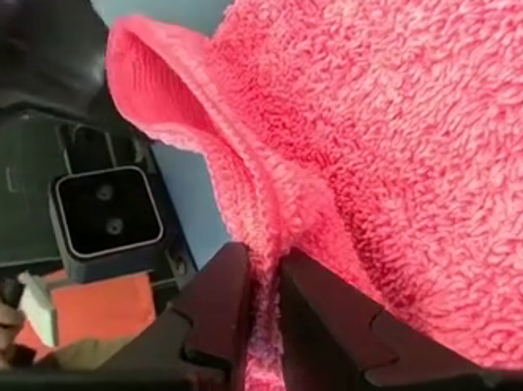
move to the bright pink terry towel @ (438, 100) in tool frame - right by 0.04 m, up by 0.03 m and forward by 0.02 m
